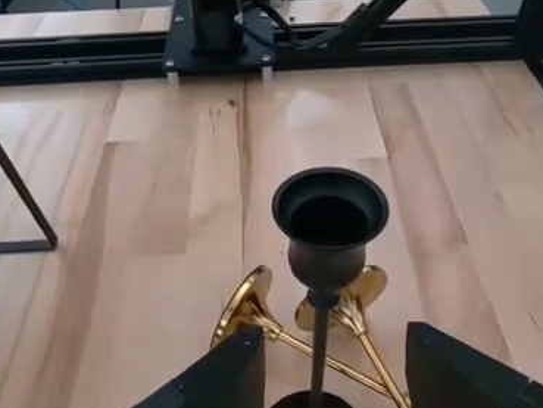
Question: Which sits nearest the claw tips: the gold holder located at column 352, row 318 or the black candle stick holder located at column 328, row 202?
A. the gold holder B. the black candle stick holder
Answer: B. the black candle stick holder

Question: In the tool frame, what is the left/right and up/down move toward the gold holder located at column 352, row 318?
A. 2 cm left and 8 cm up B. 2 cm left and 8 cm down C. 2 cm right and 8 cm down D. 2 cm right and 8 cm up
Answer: C. 2 cm right and 8 cm down

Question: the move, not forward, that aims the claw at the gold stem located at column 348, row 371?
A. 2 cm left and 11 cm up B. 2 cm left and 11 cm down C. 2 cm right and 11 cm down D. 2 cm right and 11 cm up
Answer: C. 2 cm right and 11 cm down

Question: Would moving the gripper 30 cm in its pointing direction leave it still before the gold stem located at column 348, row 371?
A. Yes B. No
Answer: B. No

